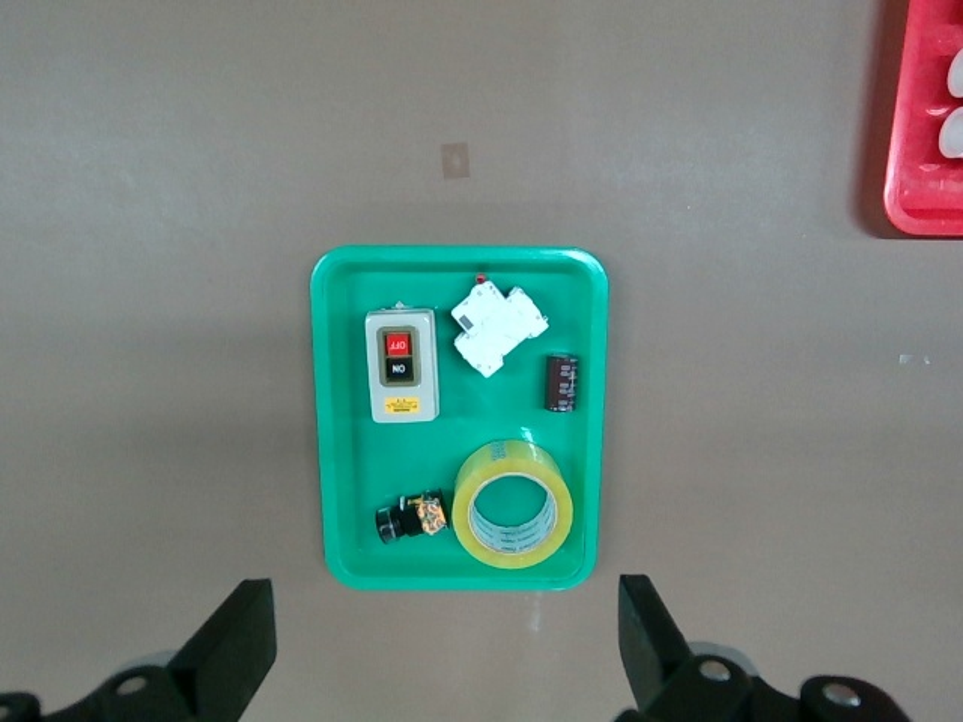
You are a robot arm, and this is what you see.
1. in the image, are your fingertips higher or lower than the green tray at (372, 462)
Lower.
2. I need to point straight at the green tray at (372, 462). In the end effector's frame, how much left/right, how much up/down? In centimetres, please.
10.2 cm left, then 6.7 cm down.
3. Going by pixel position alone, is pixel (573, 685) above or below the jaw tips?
Below.
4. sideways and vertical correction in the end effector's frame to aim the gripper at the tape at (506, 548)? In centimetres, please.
2.8 cm right, then 14.1 cm down.
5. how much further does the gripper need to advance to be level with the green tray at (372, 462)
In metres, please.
0.405 m.
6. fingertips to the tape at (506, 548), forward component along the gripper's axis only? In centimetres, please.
37.3 cm.
